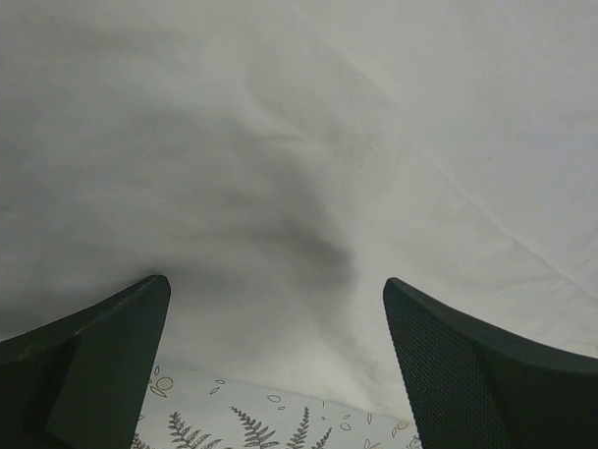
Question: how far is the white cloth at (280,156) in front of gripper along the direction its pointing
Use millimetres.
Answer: 39 mm.

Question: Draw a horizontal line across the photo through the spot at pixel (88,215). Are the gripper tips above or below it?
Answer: Below.

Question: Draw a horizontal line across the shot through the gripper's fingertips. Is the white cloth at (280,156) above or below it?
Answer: Above.

